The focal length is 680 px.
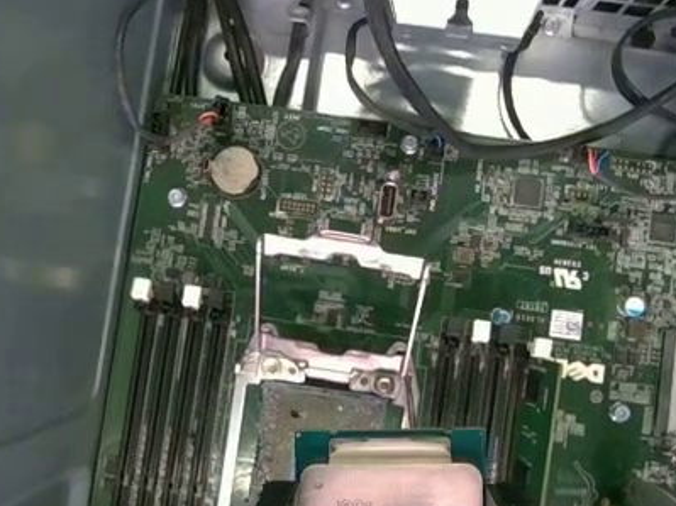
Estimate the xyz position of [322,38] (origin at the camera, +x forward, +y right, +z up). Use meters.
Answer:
(0.302, -0.007, 0.097)

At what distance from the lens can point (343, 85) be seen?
0.30 m

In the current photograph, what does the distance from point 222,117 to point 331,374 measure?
0.11 meters

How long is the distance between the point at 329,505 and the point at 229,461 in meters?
0.13

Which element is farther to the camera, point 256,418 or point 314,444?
point 256,418

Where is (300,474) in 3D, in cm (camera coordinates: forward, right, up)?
(15.8, -0.9, -5.2)

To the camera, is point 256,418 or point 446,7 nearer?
point 446,7

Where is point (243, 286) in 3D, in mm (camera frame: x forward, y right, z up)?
(283, -40, -14)

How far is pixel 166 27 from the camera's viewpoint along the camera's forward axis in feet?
0.97

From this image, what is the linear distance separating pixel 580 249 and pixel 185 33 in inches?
7.80

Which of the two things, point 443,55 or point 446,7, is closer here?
point 446,7

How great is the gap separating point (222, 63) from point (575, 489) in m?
0.24

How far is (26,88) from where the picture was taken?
0.18 meters

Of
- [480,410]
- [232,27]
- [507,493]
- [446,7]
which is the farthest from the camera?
[232,27]

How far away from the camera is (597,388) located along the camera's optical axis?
0.27m

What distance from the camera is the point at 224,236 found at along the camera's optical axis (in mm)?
284

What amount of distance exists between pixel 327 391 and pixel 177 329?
0.220 ft

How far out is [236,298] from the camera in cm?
28.2

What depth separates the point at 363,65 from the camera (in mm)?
300

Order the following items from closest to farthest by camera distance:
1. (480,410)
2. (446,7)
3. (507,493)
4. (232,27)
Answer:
(507,493), (446,7), (480,410), (232,27)

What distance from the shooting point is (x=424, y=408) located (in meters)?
0.28

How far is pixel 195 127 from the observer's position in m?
0.28

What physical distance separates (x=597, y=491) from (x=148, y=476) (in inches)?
7.21
